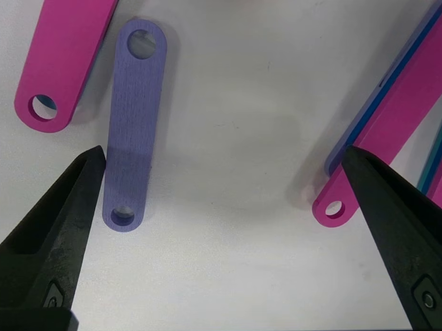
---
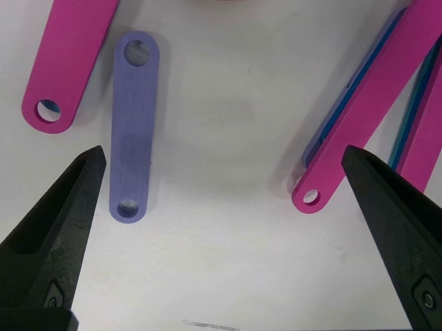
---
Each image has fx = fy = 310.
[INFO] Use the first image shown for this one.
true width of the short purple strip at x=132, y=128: 2 cm
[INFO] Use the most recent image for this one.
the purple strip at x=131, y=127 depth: 13 cm
